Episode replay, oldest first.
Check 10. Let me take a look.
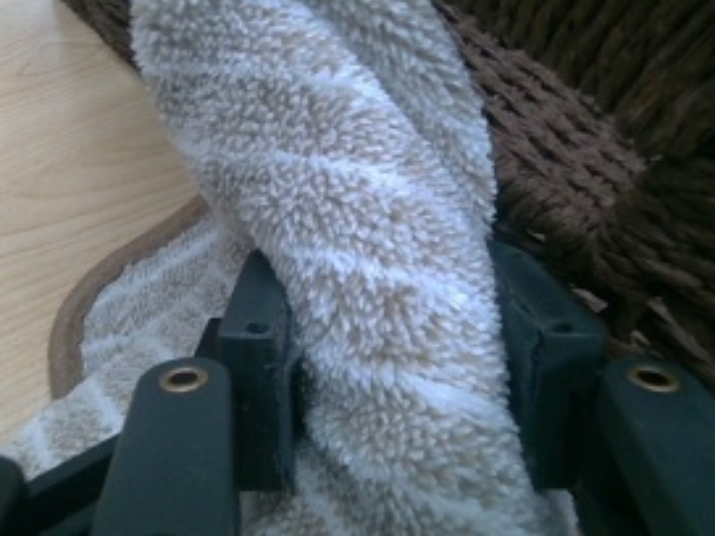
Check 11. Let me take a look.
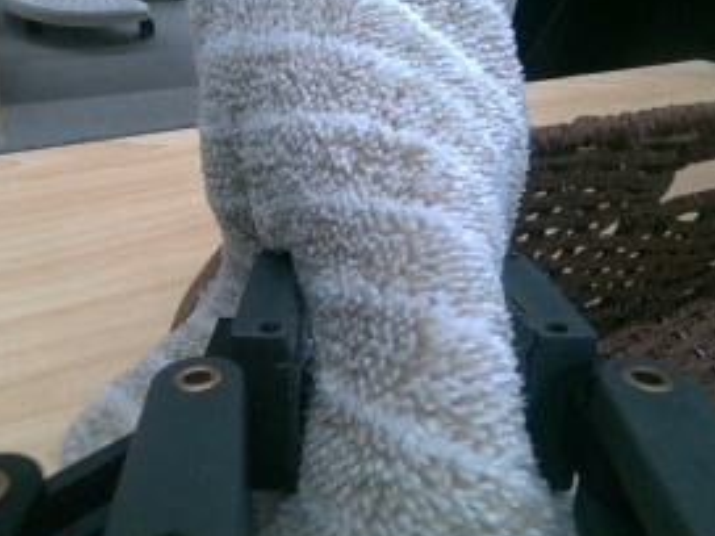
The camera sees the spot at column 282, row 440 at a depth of 77 mm.
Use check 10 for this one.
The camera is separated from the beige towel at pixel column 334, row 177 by 86 mm.
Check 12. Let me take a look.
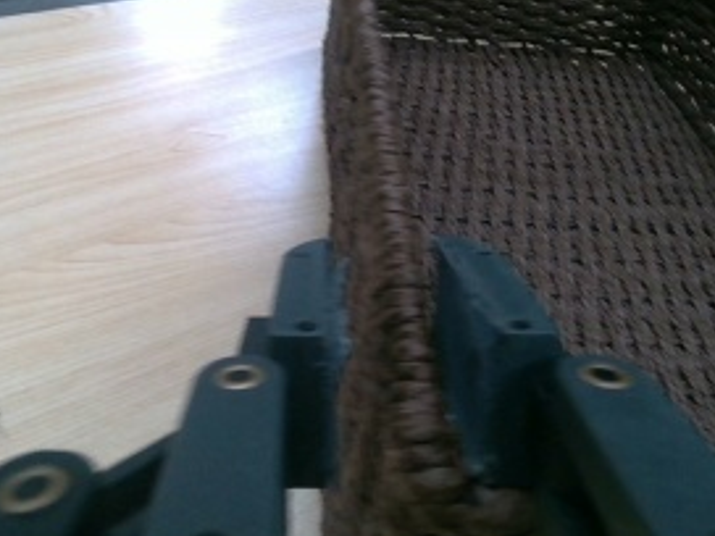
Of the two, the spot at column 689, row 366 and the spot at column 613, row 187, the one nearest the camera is the spot at column 689, row 366.
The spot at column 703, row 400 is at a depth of 237 mm.
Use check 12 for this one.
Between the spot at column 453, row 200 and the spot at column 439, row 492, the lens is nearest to the spot at column 439, row 492.
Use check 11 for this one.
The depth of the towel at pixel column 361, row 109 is 86 mm.
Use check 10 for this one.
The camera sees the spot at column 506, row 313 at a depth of 86 mm.
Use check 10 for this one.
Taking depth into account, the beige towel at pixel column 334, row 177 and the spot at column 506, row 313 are 33 mm apart.
